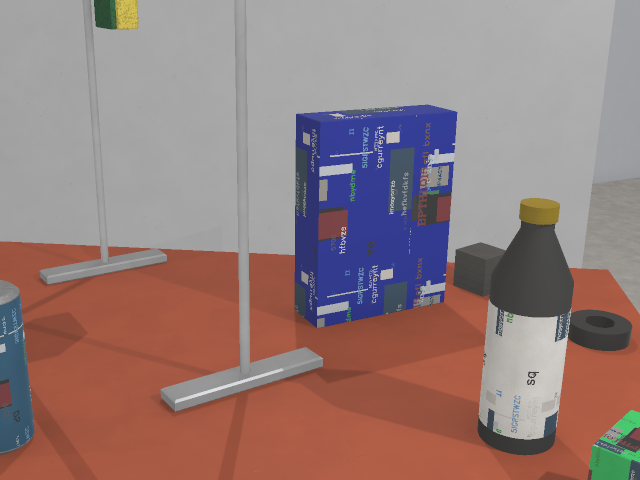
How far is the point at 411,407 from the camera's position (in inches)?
28.82

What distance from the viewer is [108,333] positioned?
2.855 ft

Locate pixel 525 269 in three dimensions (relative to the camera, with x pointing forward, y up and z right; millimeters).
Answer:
(622, -23, 158)

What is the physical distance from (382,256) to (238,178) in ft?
0.84

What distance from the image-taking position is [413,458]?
65.5 cm

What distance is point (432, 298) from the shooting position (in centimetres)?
95.8

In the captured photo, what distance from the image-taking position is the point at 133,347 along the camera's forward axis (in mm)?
839

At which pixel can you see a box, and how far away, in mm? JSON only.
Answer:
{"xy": [372, 211], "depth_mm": 881}

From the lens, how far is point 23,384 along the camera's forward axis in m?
0.65

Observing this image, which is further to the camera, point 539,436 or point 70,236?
point 70,236

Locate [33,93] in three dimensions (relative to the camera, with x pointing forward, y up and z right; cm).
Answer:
(127.7, 23.2, -45.3)

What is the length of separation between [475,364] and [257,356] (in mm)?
221

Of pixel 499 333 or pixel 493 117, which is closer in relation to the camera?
pixel 499 333

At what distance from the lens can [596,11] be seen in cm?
116.2

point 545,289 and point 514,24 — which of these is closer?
point 545,289

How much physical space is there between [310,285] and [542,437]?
32.0 cm

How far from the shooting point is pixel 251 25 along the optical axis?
1.21 m

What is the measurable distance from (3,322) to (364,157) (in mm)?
404
